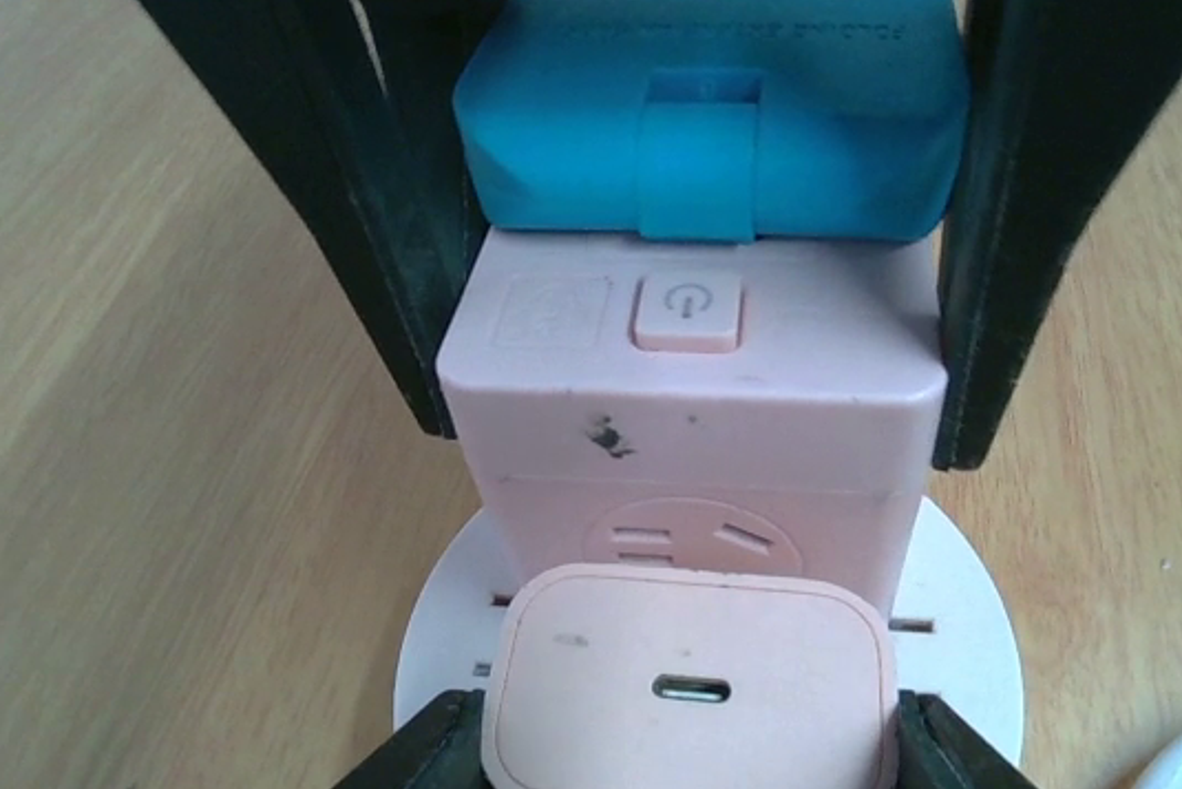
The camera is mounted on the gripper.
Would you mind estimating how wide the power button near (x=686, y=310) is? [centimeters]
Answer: 1.2 centimeters
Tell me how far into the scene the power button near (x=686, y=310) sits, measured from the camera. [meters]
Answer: 0.101 meters
